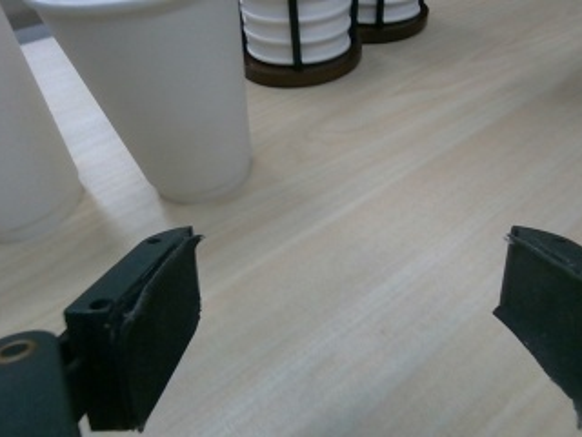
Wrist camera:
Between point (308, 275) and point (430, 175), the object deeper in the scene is point (430, 175).
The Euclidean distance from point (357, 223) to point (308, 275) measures 1.6 inches.
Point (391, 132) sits 9.9 inches from the camera.
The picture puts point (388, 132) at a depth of 9.9 inches.
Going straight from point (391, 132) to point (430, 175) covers 1.9 inches.
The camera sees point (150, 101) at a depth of 6.8 inches.
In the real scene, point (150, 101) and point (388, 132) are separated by 5.7 inches, point to point.
